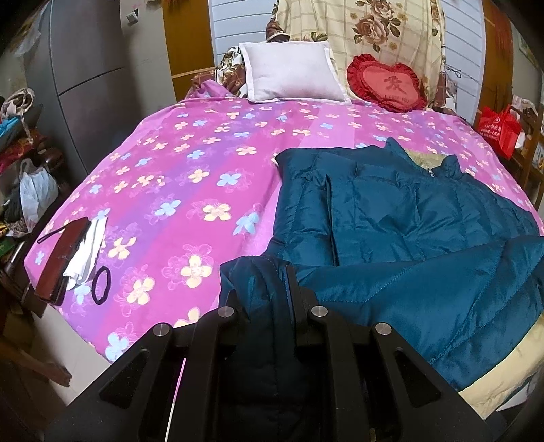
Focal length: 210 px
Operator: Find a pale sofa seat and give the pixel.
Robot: I don't see the pale sofa seat anywhere in the frame.
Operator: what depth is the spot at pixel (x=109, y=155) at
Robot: 464 mm
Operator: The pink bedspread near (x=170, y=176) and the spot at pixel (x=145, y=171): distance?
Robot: 87 mm
